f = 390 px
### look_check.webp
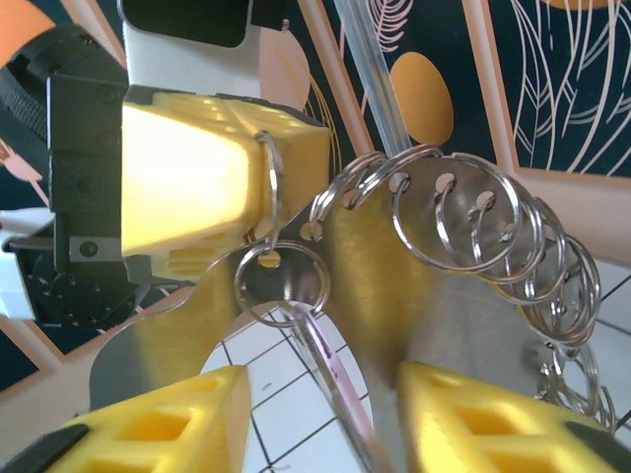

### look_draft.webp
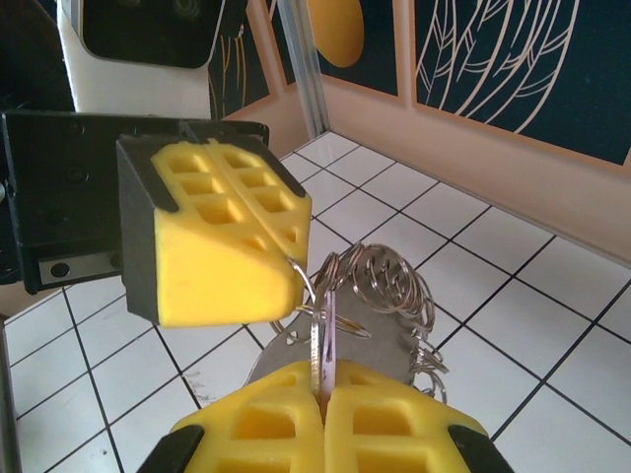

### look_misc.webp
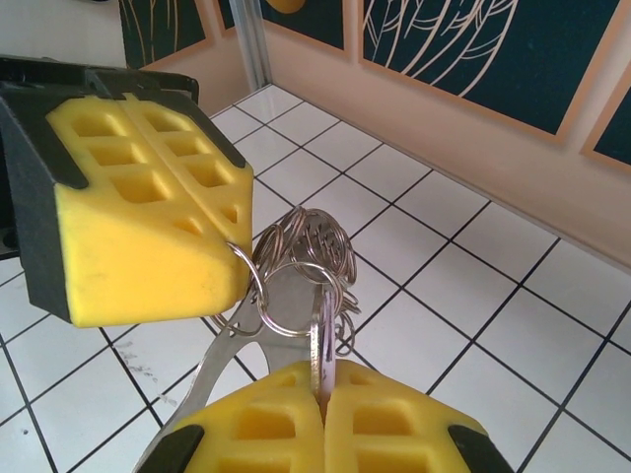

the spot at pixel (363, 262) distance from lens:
50.8 centimetres
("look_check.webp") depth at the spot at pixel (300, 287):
9.0 centimetres
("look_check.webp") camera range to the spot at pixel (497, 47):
52.1 centimetres
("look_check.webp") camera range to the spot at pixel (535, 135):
54.0 centimetres
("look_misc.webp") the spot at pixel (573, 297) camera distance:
45.0 centimetres
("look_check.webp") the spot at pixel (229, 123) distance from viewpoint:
8.6 centimetres
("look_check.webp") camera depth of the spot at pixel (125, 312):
22.9 centimetres
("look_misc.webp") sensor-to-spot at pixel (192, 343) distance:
45.7 centimetres
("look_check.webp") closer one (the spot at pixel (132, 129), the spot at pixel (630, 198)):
the spot at pixel (132, 129)
